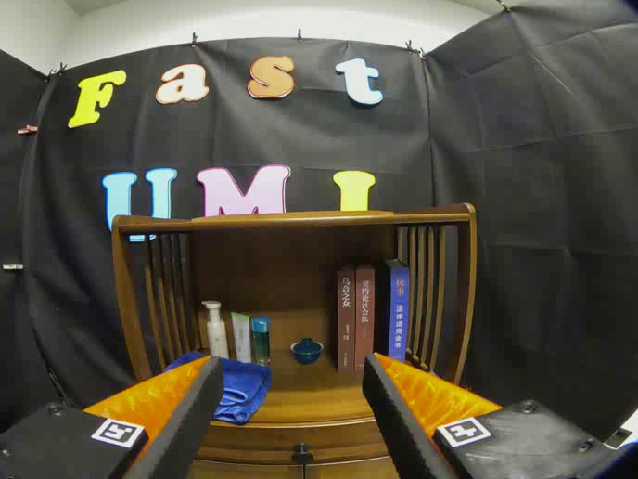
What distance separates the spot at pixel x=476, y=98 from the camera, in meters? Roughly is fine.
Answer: Depth: 1.01 meters.
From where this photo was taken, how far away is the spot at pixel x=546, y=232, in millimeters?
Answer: About 761 millimeters from the camera.
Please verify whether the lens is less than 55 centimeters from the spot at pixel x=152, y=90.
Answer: no
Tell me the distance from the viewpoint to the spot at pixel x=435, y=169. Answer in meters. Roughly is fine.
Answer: Estimated at 1.20 meters.
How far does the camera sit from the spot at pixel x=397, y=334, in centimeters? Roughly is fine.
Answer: Close to 60 centimeters.
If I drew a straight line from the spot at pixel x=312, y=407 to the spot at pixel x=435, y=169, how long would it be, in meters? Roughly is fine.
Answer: I get 1.12 meters.
